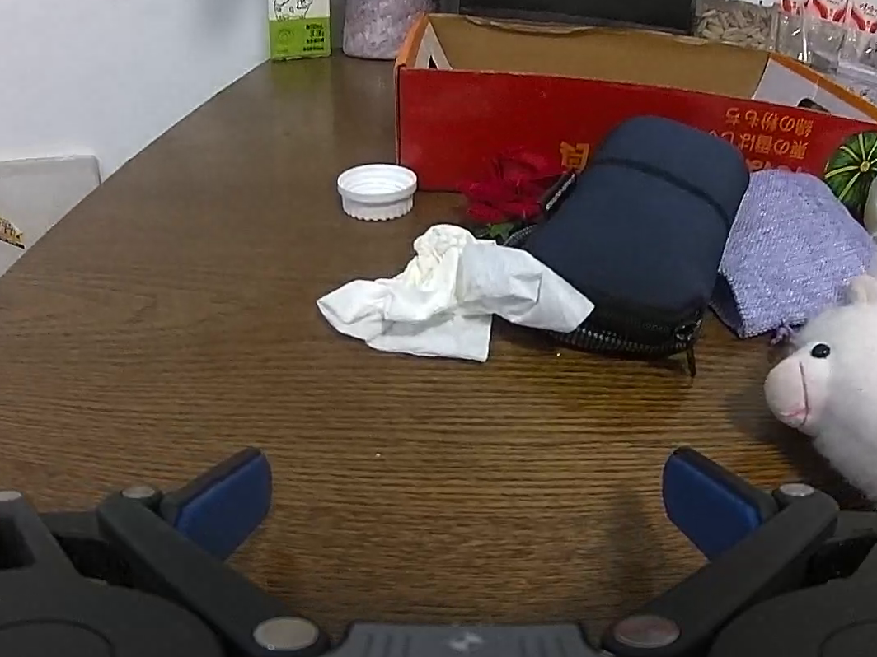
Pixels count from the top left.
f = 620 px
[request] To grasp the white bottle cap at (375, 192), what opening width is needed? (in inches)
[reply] Approx. 1.5 in.
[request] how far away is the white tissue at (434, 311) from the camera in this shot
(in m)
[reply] Approx. 0.223 m.
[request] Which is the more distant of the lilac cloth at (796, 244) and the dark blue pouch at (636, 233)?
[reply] The lilac cloth.
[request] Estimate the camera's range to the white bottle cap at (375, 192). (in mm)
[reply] Approx. 303 mm.
